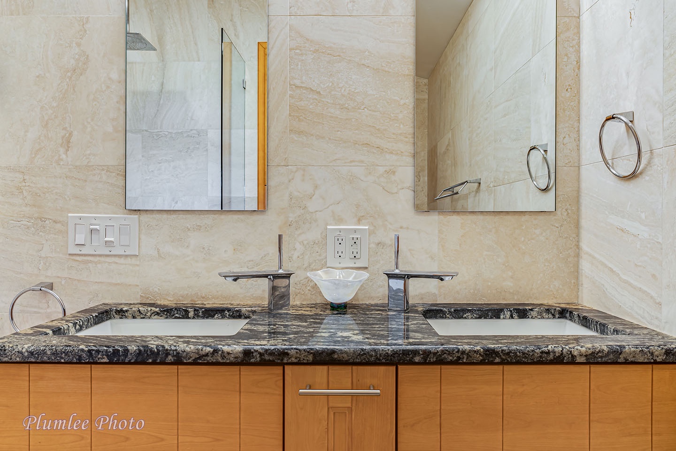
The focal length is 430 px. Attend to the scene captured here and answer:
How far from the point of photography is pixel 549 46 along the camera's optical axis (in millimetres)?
1389

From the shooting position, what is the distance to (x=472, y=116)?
140 cm

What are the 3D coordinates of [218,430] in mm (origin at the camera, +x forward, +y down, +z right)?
(921, 435, -255)

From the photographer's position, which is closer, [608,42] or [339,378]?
[339,378]

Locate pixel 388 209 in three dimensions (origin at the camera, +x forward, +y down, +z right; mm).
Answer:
(1413, -51, 166)

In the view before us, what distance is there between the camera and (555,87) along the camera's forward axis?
1389mm

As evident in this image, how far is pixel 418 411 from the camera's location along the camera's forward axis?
92 centimetres

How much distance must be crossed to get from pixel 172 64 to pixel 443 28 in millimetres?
879

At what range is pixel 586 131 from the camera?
4.44ft

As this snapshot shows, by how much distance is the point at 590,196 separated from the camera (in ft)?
4.38

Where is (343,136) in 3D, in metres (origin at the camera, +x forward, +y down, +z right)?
(1.40, -0.29, 0.02)

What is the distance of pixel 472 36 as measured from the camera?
1412 mm

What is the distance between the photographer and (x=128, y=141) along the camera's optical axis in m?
1.39

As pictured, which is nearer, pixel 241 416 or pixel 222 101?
pixel 241 416

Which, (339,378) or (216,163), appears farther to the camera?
(216,163)

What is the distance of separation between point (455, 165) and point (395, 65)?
378 millimetres

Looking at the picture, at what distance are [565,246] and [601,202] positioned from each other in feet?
0.62

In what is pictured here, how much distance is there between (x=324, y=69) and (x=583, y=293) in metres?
1.10

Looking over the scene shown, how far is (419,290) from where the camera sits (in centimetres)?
142

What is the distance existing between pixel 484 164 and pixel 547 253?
0.35 meters

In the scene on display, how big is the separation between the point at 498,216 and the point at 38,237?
4.90 ft
